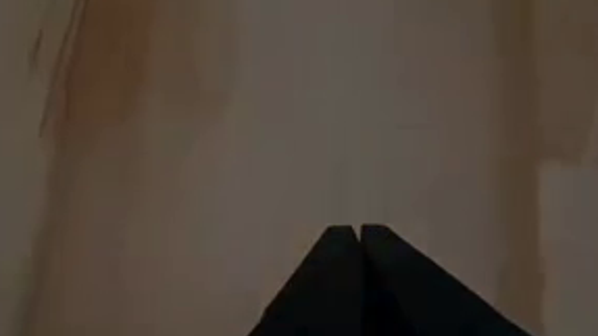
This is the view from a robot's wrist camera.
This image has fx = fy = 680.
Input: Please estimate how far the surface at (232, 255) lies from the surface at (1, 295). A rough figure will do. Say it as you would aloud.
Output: Sixty-one millimetres.
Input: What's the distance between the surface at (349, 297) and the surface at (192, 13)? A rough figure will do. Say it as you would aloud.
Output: One hundred forty-five millimetres.
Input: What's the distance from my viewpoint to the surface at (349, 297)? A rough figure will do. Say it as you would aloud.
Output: Seventy-eight millimetres.
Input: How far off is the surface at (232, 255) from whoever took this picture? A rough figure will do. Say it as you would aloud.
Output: One hundred eighty-six millimetres.
